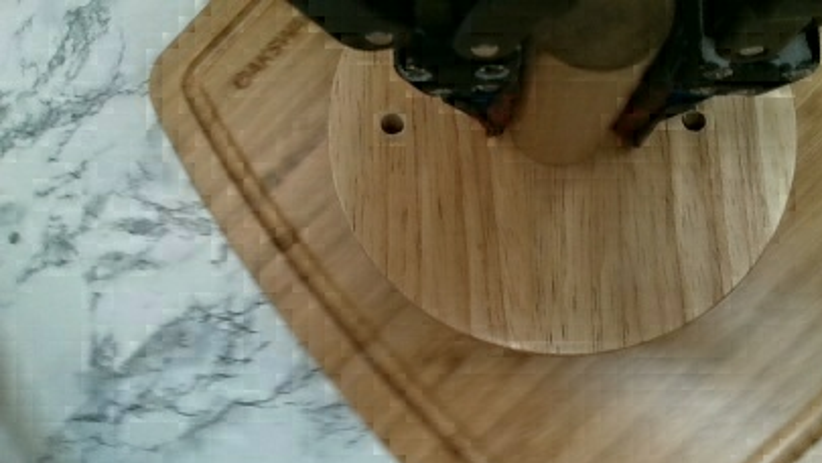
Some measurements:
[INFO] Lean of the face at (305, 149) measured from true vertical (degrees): 89
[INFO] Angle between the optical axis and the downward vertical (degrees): 19
